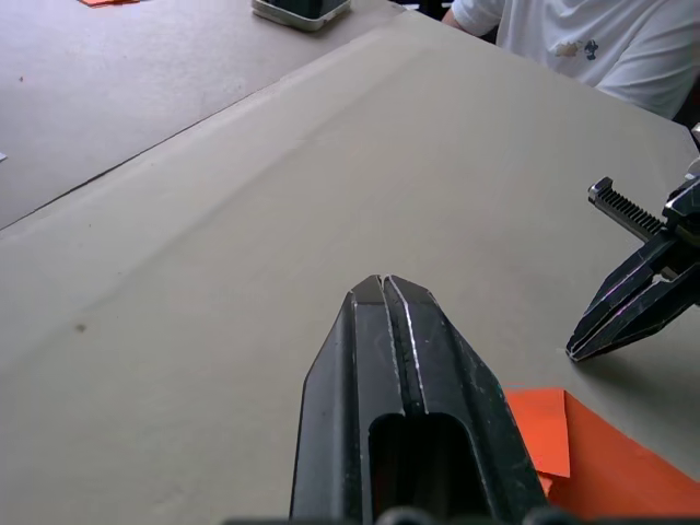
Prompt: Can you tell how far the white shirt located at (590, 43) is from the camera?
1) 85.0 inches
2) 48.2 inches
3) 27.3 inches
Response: 3

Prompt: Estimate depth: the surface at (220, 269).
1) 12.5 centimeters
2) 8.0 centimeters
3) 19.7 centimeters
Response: 3

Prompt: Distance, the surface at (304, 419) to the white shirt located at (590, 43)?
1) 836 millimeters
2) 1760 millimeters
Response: 1

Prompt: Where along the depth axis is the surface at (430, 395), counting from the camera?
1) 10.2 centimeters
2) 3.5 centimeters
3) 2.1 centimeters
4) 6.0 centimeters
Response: 4

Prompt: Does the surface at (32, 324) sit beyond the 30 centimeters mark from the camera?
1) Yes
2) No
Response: 2

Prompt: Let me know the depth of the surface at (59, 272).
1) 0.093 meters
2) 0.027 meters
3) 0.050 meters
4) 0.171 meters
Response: 4

